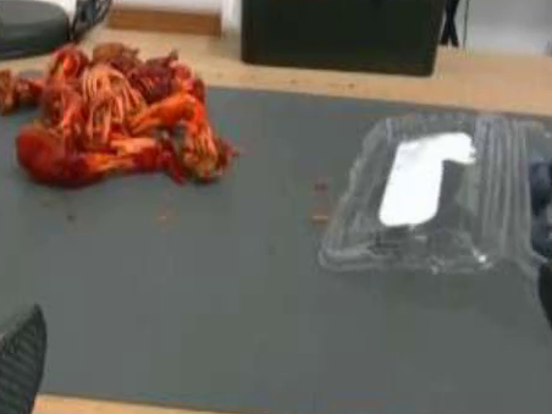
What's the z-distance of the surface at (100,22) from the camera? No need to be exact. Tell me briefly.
78 centimetres.
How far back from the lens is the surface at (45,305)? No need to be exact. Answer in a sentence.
Its depth is about 29 centimetres.
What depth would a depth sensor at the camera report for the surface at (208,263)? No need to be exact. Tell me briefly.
Approximately 34 centimetres.
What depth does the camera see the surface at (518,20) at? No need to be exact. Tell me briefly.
About 293 centimetres.
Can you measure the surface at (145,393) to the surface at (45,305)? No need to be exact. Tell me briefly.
Looks like 8 centimetres.
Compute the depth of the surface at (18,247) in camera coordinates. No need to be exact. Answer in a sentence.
That's 33 centimetres.
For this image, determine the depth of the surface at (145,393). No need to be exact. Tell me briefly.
25 centimetres.
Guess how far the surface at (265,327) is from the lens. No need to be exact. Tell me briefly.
Maybe 30 centimetres.
